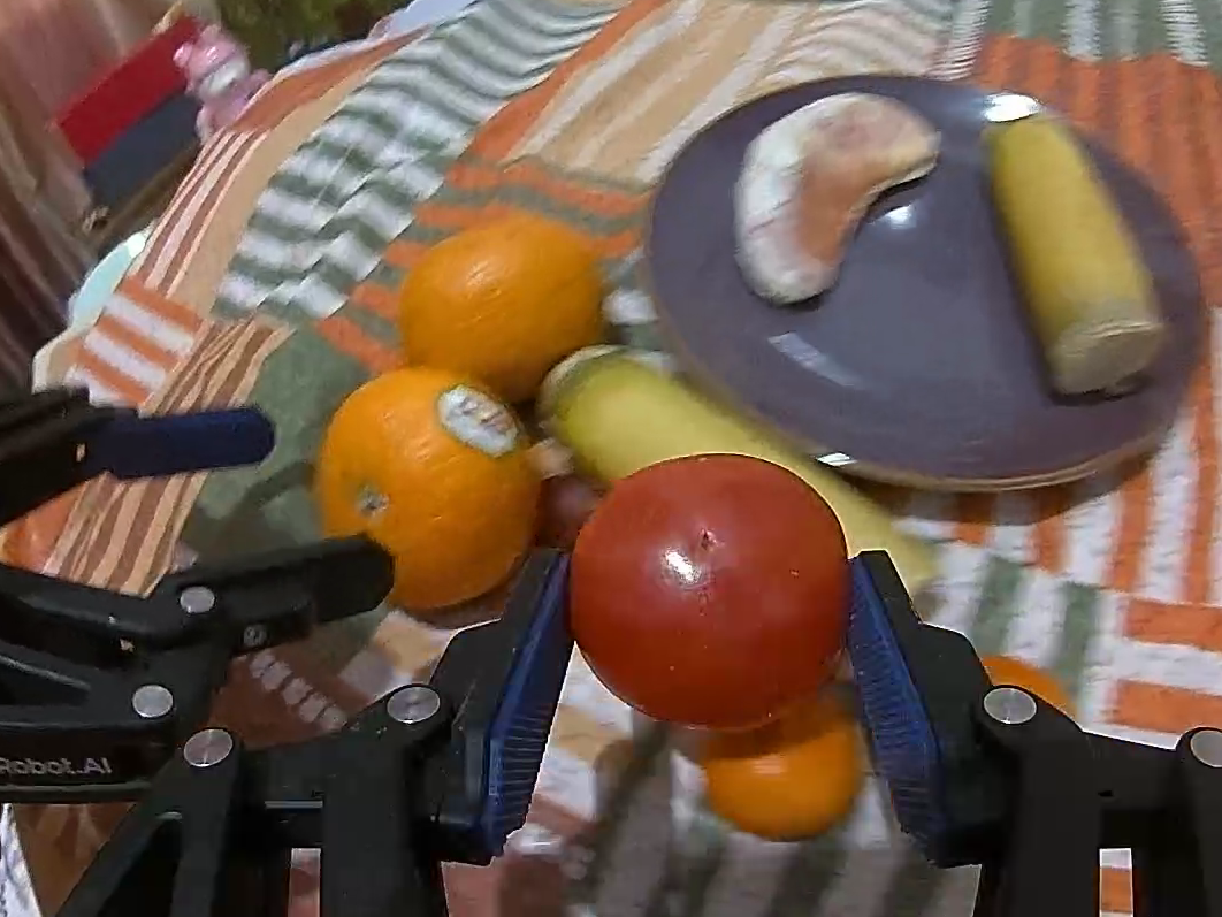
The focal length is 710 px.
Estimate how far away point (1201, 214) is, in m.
0.23
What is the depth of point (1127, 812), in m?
0.06
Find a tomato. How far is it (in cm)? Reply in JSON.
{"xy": [709, 567], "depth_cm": 10.2}
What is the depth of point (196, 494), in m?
0.21
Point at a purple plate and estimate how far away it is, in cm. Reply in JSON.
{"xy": [913, 369], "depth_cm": 20.7}
